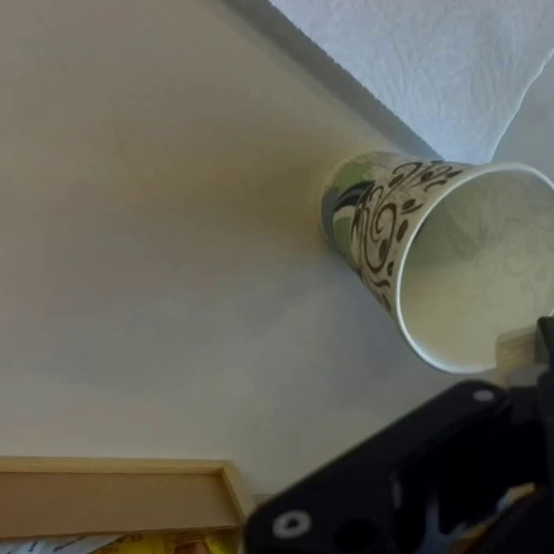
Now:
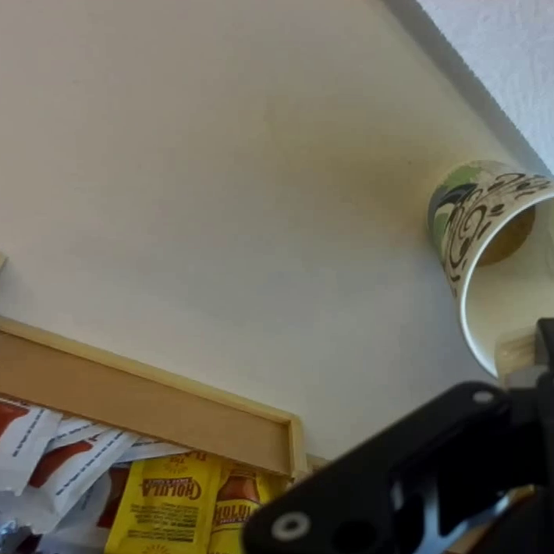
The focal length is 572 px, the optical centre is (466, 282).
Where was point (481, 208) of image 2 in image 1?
[390, 207]
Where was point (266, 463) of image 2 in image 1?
[211, 519]
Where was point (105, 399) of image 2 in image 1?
[1, 511]
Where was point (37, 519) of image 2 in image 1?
out of view
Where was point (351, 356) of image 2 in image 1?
[272, 384]
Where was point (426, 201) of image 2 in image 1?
[317, 206]
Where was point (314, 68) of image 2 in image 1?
[162, 87]
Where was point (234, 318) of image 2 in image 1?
[132, 379]
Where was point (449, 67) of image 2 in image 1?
[311, 62]
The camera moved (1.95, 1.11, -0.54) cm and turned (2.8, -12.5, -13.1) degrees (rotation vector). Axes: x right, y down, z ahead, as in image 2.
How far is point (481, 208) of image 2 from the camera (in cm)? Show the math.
Match in image 1: (390, 207)
Lens distortion: small
With the camera's turn undone = (390, 207) rotated by (-2.8, 12.5, 13.1) degrees = (530, 234)
Parallax in x = 530 − 481 = 49 px
Pixels from centre = 530 − 466 = 64 px
Depth = (focal length × move right − pixels from centre × move ahead) ÷ parallax = (572 × 1.95 − 64 × (-0.54)) ÷ 49 = (1115.4 − (-34.56)) ÷ 49 = 1149.96 ÷ 49 = 23.5 cm
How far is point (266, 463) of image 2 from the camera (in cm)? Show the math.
Match in image 1: (211, 519)
Lens distortion: small
With the camera's turn undone = (211, 519) rotated by (-2.8, 12.5, 13.1) degrees = (299, 485)
Parallax in x = 299 − 266 = 33 px
Pixels from centre = 299 − 466 = -167 px
Depth = (focal length × move right − pixels from centre × move ahead) ÷ parallax = (572 × 1.95 − (-167) × (-0.54)) ÷ 33 = (1115.4 − 90.18) ÷ 33 = 1025.22 ÷ 33 = 31.1 cm
